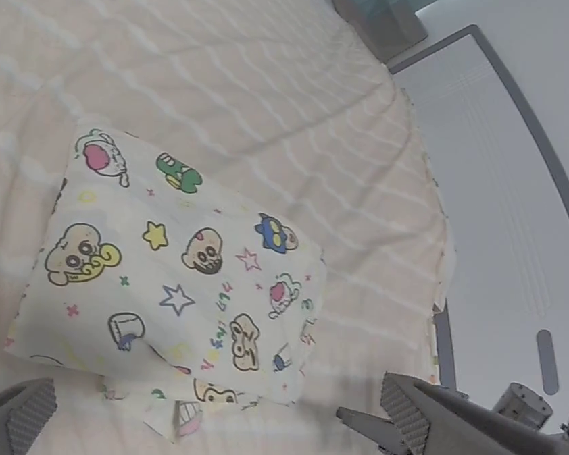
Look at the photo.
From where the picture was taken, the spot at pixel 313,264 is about forty-one centimetres away.
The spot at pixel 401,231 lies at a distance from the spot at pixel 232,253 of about forty-nine centimetres.
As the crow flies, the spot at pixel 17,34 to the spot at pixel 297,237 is thirty-six centimetres.
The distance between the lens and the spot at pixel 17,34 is twenty-four centimetres.
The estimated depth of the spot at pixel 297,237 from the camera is thirty-nine centimetres.
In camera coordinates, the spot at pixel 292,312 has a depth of thirty-seven centimetres.
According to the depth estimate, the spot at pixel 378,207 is seventy-one centimetres from the camera.
